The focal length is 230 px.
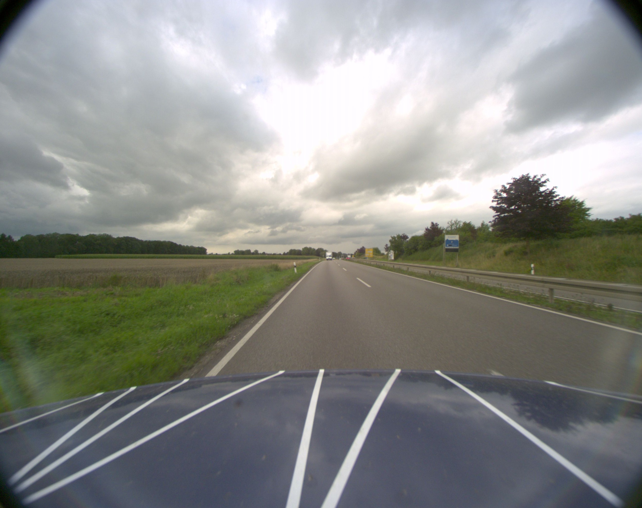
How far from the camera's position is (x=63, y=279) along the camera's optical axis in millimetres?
10697

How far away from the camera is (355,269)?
2503 centimetres

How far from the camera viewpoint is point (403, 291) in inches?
391

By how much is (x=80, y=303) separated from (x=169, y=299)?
281cm

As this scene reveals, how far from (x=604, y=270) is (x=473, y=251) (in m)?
24.0

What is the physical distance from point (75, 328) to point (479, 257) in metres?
44.0

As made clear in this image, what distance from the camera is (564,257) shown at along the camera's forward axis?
21.0 m

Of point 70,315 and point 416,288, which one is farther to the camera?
point 416,288

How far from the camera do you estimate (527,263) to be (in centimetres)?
2410

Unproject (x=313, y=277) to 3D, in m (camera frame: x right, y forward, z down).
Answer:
(-0.66, 16.56, 1.56)

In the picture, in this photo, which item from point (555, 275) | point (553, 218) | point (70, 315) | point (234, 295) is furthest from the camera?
point (553, 218)

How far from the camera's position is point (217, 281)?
12200 millimetres

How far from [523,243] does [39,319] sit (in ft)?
142

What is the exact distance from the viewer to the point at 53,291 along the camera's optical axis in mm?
10042

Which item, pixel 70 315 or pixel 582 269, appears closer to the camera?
pixel 70 315

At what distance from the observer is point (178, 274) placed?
44.5 ft

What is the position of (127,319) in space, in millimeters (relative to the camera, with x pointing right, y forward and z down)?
(-5024, 5814, 1615)

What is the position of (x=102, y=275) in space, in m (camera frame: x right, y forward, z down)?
(-11.94, 12.23, 1.02)

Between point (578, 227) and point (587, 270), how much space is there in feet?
51.4

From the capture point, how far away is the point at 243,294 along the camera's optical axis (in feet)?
33.9

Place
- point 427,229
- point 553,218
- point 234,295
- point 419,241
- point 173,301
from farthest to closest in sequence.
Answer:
point 419,241
point 427,229
point 553,218
point 234,295
point 173,301

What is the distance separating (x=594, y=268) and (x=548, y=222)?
7.32 m

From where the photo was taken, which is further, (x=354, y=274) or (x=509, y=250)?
(x=509, y=250)
